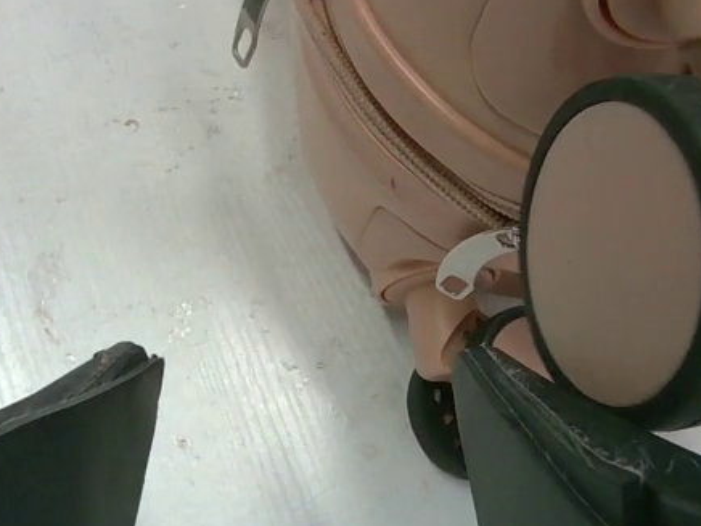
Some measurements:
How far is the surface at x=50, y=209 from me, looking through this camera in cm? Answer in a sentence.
The surface at x=50, y=209 appears at a camera distance of 27.1cm.
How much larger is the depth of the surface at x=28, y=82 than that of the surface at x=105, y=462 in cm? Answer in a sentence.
From the viewpoint, the surface at x=28, y=82 is farther than the surface at x=105, y=462 by approximately 17.7cm.
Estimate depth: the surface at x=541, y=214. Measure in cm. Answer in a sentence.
Measured from the camera, the surface at x=541, y=214 is 12.5cm away.
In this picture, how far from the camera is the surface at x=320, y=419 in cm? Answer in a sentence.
The z-distance from the camera to the surface at x=320, y=419 is 25.9cm.
